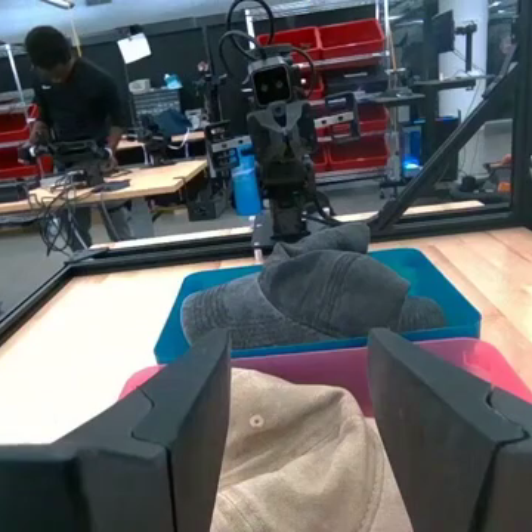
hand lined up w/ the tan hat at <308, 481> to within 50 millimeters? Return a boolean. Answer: false
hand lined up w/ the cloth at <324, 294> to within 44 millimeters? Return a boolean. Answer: false
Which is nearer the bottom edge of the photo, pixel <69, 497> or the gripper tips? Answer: Pixel <69, 497> is nearer the bottom of the photo than the gripper tips.
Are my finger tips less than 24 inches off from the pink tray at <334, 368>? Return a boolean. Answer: true
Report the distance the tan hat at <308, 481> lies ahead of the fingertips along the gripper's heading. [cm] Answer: About 9.2 centimeters, forward only.
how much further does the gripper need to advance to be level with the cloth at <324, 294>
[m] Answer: Something like 0.260 meters.
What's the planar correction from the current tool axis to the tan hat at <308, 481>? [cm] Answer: Go 1.4 centimeters to the right and 12.5 centimeters down.
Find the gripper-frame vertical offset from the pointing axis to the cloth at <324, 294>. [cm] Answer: The gripper's vertical error to the cloth at <324, 294>, expressed in its own frame, is 9.4 centimeters down.
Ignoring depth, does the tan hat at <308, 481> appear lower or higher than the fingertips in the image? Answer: The tan hat at <308, 481> is lower in the image.
